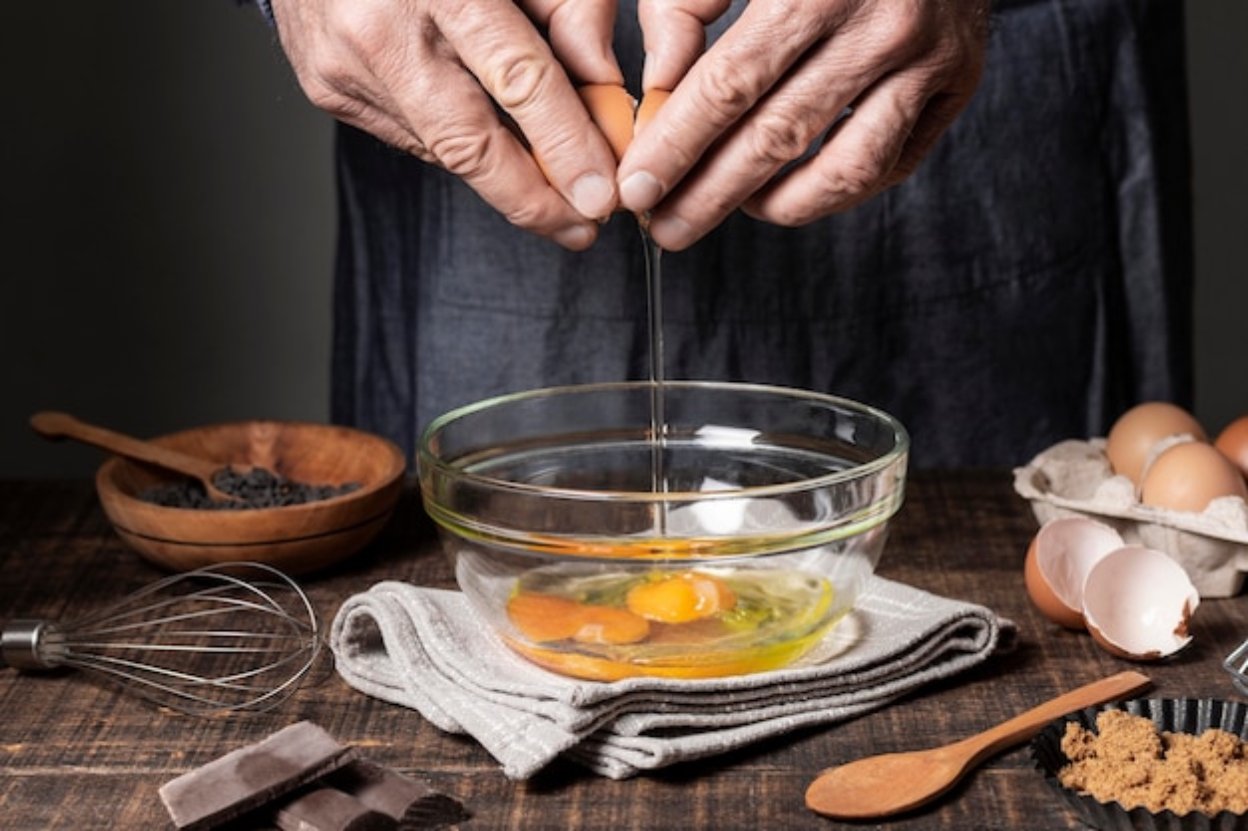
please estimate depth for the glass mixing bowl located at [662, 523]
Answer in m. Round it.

1.03

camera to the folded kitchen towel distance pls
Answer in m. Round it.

1.01

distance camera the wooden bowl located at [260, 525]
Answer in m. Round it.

1.17

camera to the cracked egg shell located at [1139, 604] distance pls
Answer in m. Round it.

1.11

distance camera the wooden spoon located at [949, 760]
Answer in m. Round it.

0.99

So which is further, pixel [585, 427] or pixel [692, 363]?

pixel [692, 363]

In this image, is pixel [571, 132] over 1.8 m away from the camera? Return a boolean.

False

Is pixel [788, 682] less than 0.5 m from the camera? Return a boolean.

False

